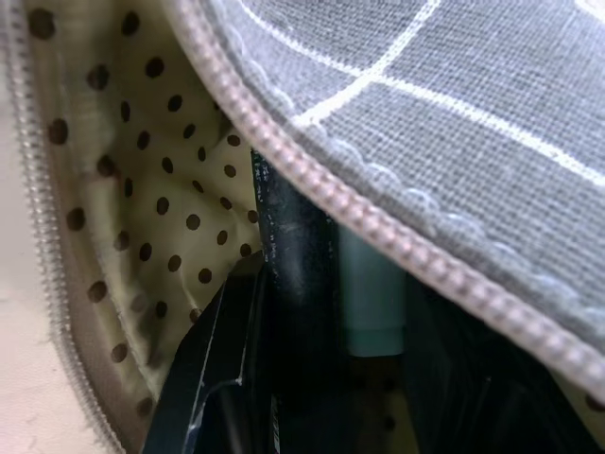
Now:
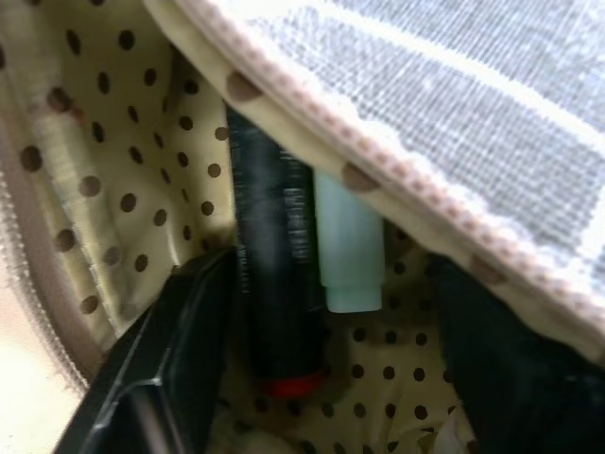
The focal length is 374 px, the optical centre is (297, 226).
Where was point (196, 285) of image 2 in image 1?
on the gripper
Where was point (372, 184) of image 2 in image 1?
moved
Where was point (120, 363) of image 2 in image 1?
on the gripper
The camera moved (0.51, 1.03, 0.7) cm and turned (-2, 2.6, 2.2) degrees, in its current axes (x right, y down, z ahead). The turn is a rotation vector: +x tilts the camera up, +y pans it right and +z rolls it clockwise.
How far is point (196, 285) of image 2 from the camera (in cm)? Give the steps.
In image 1: it moves with the camera, so can't triangulate
Depth ~ 7.0 cm
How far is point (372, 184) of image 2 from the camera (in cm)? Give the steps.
In image 1: it moved, so can't triangulate
Depth ~ 6.0 cm
